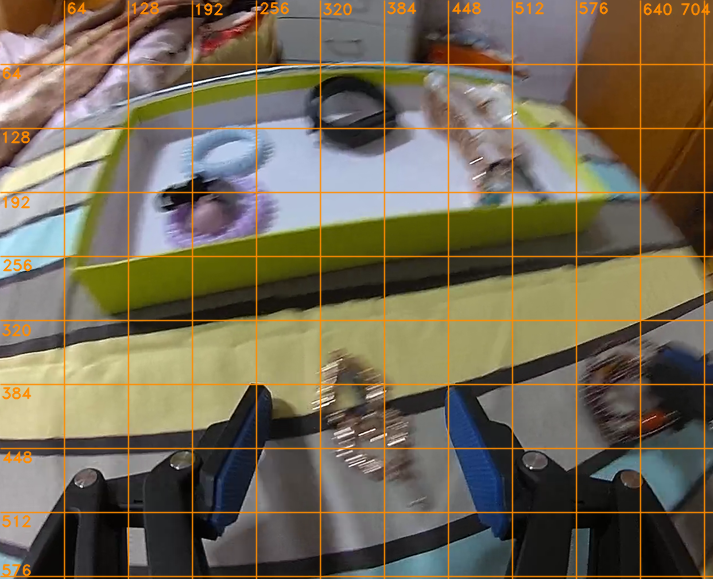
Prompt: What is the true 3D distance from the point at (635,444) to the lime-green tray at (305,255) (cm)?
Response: The estimated distance from the lime-green tray at (305,255) to the point at (635,444) is 17.8 cm.

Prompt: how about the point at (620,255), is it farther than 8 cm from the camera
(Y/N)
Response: Y

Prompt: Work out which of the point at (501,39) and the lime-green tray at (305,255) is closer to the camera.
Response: Of the two, the point at (501,39) and the lime-green tray at (305,255), the one nearest the camera is the lime-green tray at (305,255).

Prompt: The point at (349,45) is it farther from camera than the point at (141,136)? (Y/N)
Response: Y

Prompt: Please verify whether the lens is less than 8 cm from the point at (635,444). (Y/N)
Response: N

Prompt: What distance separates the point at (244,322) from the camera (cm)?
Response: From the lens, the point at (244,322) is about 14.0 cm away.

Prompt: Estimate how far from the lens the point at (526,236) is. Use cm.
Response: The range from the camera to the point at (526,236) is 17.4 cm.

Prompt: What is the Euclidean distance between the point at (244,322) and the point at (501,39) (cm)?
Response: In the real scene, the point at (244,322) and the point at (501,39) are separated by 142.4 cm, point to point.

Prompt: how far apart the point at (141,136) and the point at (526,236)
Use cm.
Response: Measured point to point, the point at (141,136) and the point at (526,236) are 25.4 cm apart.

